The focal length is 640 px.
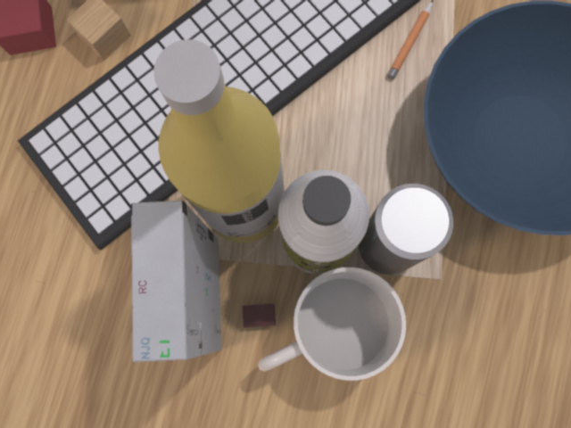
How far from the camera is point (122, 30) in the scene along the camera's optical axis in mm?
594

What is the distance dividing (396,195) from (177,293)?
16.4cm

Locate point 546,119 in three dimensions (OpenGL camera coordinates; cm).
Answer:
(23.4, 8.5, -58.4)

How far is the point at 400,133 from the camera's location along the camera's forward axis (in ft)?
1.932

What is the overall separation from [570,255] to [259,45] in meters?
0.334

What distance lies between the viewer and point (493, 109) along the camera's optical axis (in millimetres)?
587

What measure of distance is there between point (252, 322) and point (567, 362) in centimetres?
27.0

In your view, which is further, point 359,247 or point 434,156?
point 359,247

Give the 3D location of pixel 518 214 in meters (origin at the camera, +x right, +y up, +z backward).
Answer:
(0.196, 0.000, -0.546)

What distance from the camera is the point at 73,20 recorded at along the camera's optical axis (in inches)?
22.74

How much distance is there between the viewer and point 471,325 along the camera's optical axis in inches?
21.97

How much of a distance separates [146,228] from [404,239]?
6.79 inches

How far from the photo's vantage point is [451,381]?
0.550 metres

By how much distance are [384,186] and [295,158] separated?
84 millimetres

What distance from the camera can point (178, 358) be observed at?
1.251 feet

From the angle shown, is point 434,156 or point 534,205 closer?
point 434,156

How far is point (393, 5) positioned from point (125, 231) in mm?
323

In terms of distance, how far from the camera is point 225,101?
0.312m

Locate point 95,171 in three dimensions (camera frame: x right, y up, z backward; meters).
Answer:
(-0.171, 0.038, -0.571)

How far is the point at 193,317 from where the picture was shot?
1.354ft
